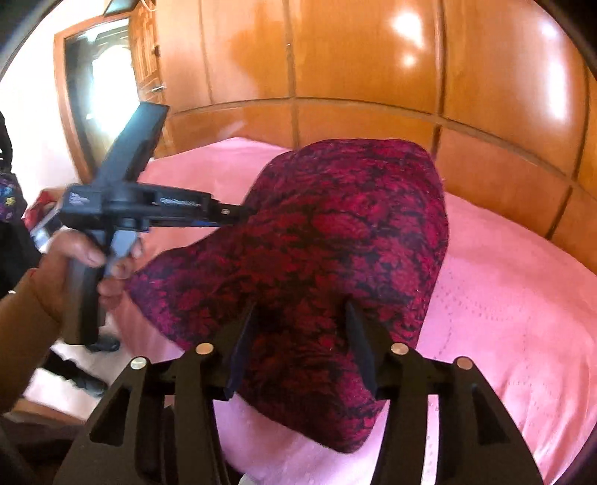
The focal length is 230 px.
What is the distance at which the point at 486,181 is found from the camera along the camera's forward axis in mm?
349

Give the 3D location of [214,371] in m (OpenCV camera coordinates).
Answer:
(-0.028, 0.042, 0.070)

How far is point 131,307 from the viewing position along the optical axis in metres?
0.236

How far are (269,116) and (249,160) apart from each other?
0.172 m

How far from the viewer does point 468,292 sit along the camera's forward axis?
0.222 m

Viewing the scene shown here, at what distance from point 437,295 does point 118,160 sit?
33.1cm

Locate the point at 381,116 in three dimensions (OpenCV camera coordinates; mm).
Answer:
(194, -304, 429)

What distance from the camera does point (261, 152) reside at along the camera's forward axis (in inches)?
24.52

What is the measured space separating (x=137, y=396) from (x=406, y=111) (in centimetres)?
56.3

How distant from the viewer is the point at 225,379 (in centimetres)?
6.6

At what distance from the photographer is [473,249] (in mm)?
279

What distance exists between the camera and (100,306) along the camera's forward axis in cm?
13.3

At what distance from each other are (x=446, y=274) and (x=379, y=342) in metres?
0.232

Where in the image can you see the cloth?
(336, 231)

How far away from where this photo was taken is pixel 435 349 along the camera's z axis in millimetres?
179

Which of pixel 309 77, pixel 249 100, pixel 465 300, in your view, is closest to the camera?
pixel 465 300

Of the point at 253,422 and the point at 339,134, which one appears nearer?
the point at 253,422

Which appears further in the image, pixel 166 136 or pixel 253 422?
pixel 166 136

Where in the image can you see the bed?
(522, 317)
